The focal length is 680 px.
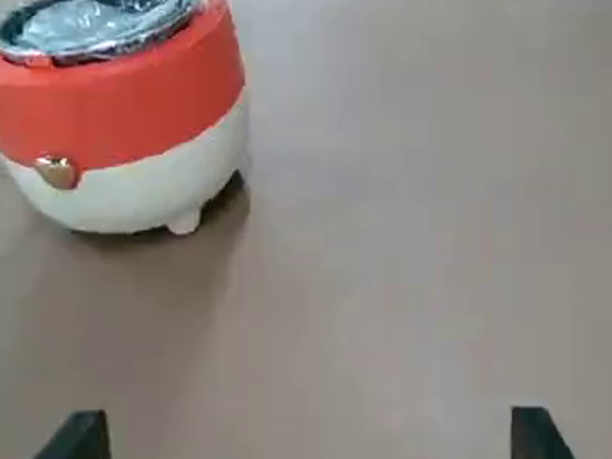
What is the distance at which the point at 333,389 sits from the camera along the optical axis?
38.9 cm

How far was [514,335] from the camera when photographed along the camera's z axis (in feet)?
1.32

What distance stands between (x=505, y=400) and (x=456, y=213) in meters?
0.17

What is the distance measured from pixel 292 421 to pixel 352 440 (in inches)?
1.37

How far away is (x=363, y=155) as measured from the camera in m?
0.58

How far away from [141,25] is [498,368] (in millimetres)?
298

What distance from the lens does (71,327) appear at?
0.46m

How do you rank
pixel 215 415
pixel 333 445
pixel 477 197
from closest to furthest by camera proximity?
pixel 333 445 < pixel 215 415 < pixel 477 197

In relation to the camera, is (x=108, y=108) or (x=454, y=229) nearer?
(x=108, y=108)

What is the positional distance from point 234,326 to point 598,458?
0.727 ft

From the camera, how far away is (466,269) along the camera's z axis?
17.78 inches

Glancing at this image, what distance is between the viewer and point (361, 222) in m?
0.51

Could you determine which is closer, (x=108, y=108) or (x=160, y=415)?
(x=160, y=415)

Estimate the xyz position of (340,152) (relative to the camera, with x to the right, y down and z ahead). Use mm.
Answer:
(30, -68, 592)

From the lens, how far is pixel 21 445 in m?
0.39

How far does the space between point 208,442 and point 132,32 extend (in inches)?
9.56

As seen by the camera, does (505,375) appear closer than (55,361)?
Yes

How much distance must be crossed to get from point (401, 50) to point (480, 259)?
0.37m

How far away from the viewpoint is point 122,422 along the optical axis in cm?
39.0

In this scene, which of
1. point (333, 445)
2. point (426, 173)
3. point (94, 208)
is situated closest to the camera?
point (333, 445)

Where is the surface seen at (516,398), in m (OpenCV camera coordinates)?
(0.113, 0.090, 0.366)

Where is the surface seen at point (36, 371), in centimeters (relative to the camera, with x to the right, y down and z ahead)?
(-16.2, 8.5, 43.0)

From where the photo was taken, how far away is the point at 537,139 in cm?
56.9
